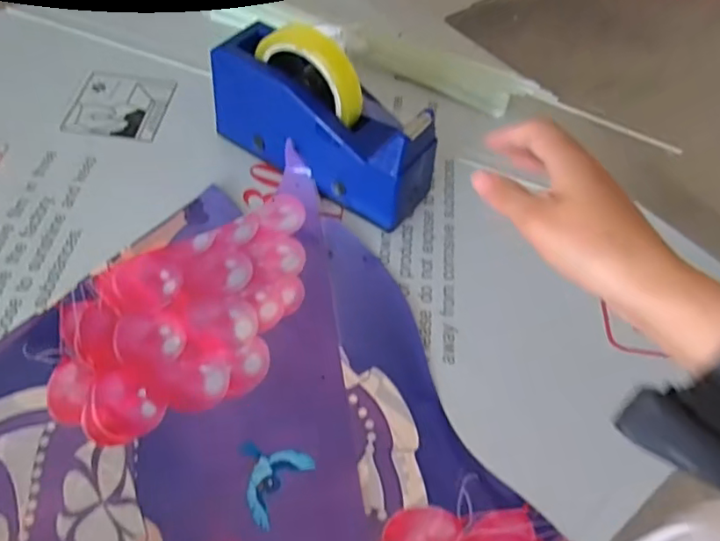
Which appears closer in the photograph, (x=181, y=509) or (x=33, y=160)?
(x=181, y=509)

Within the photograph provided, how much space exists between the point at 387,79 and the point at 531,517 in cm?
47.0

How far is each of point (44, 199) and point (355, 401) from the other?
1.071 feet

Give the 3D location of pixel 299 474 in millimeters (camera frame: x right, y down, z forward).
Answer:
(-40, 136, 405)

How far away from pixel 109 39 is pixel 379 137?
1.228 ft

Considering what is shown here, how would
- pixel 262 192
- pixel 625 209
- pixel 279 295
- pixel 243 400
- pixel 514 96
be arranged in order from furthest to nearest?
1. pixel 514 96
2. pixel 262 192
3. pixel 279 295
4. pixel 243 400
5. pixel 625 209

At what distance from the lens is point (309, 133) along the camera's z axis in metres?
0.518

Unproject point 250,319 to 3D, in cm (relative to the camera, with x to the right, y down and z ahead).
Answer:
(-8.5, 3.8, 47.4)

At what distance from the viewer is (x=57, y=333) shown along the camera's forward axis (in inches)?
17.92

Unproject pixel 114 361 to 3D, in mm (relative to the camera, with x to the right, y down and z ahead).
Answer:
(-179, 66, 443)

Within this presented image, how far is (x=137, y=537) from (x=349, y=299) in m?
0.225

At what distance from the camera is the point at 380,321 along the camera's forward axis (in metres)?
0.480

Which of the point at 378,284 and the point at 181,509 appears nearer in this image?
the point at 181,509

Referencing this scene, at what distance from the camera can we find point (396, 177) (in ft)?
1.611

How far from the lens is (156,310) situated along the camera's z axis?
47.2 centimetres

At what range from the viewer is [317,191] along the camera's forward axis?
1.788 ft

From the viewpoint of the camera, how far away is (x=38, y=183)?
542 millimetres

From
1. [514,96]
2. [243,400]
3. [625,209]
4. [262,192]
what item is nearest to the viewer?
[625,209]

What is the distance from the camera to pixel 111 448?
0.405 meters

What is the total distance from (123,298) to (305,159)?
7.54 inches

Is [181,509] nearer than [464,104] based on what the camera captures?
Yes

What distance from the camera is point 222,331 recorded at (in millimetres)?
465
